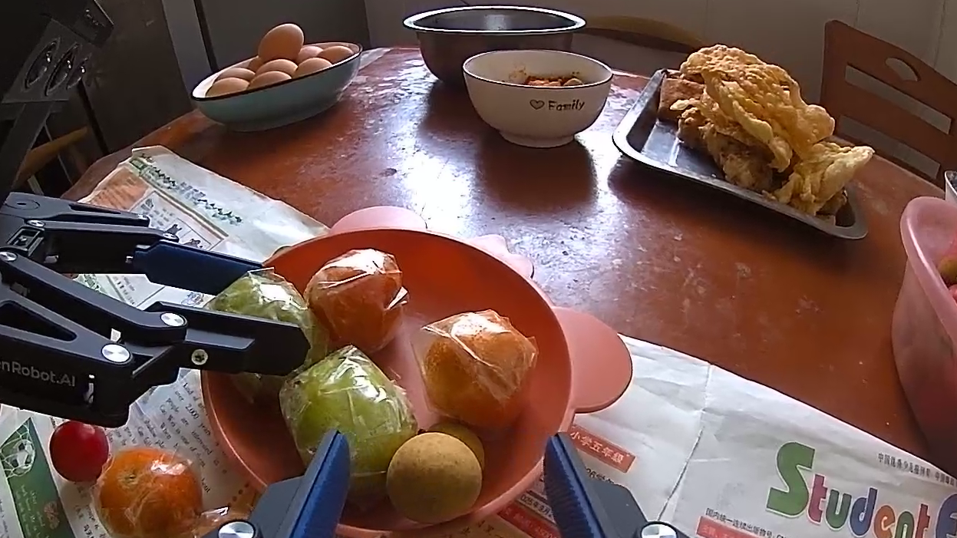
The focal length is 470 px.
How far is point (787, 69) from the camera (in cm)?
76.6
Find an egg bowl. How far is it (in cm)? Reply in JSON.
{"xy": [278, 93], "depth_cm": 36.8}
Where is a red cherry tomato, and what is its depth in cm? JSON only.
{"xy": [80, 451], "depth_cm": 15.3}
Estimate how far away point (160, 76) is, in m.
0.69
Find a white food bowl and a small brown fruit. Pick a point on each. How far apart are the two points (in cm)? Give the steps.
White food bowl: pixel (536, 98), depth ≈ 28.4 cm
Small brown fruit: pixel (434, 476), depth ≈ 12.0 cm
Difference in the image plane ≈ 20.2 cm
Depth difference = 28.4 - 12.0 = 16.4 cm
Distance = √(difference in the image plane² + depth difference²) = √(20.2² + 16.4²) = 26.0 cm
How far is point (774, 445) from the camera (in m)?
0.15
